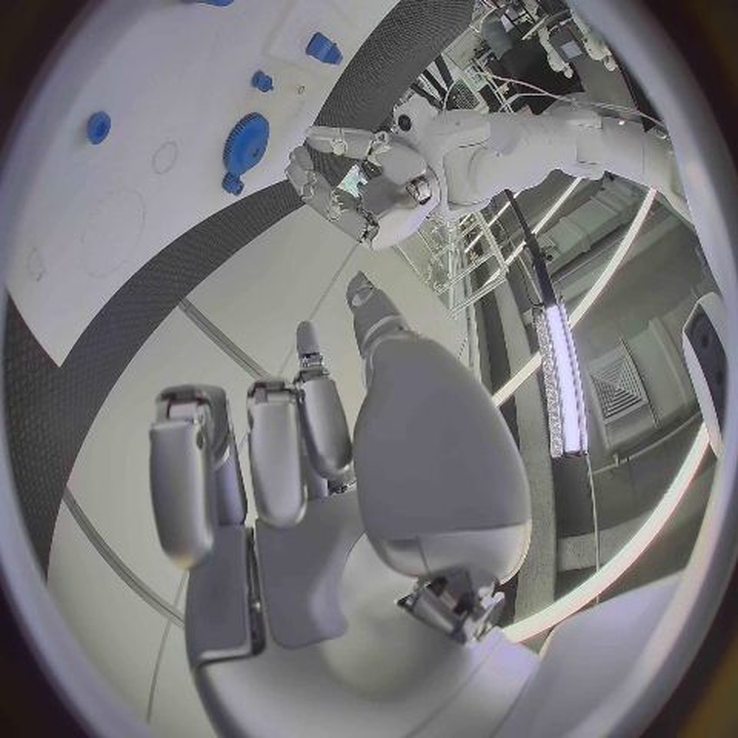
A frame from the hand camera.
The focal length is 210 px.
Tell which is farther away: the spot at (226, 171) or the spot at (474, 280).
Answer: The spot at (474, 280)
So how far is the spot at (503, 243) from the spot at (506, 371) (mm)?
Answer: Approx. 1730 mm
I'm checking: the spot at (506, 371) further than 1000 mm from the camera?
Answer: Yes
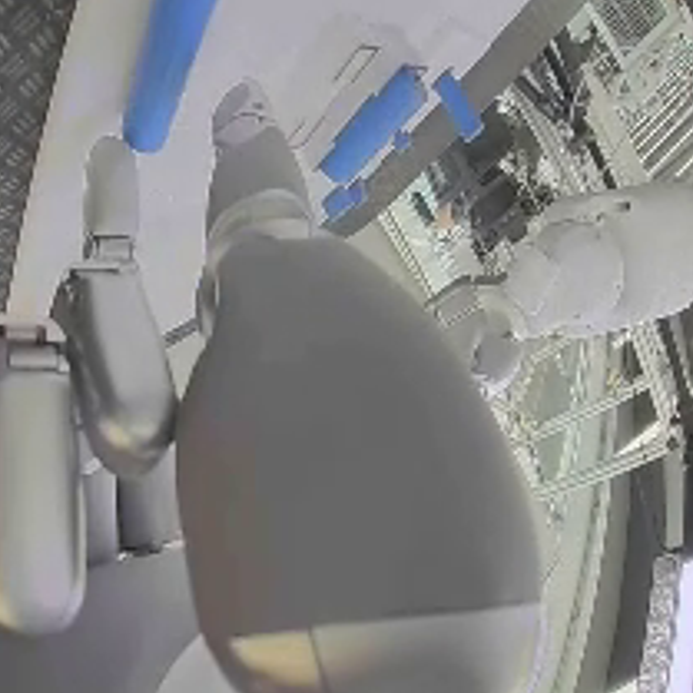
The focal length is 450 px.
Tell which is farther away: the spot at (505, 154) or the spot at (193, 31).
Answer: The spot at (505, 154)
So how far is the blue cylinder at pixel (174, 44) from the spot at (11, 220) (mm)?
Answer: Approx. 82 mm
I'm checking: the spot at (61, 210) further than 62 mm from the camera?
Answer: Yes
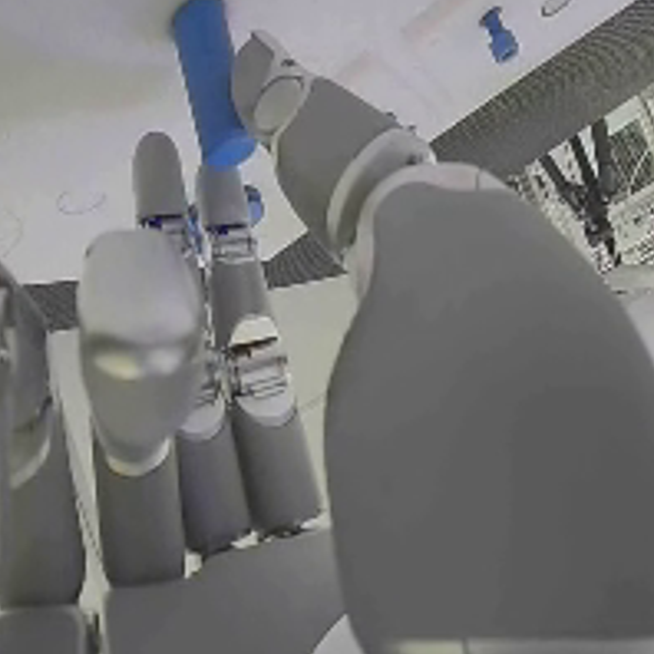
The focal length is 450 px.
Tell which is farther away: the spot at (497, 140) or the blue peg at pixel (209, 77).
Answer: The spot at (497, 140)
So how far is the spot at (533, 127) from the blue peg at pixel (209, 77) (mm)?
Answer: Approx. 451 mm
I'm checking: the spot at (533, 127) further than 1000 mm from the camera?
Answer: No
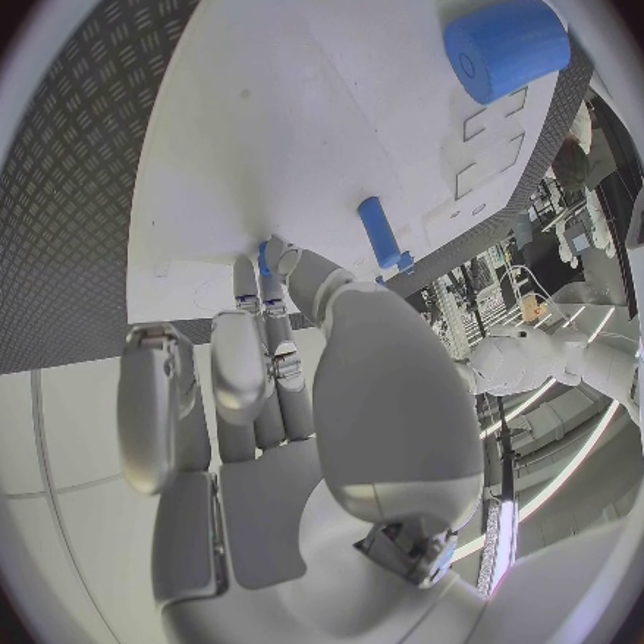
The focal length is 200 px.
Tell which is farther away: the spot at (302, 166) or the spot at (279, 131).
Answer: The spot at (302, 166)
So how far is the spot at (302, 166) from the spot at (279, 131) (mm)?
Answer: Approx. 23 mm
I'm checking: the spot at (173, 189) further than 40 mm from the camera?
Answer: Yes
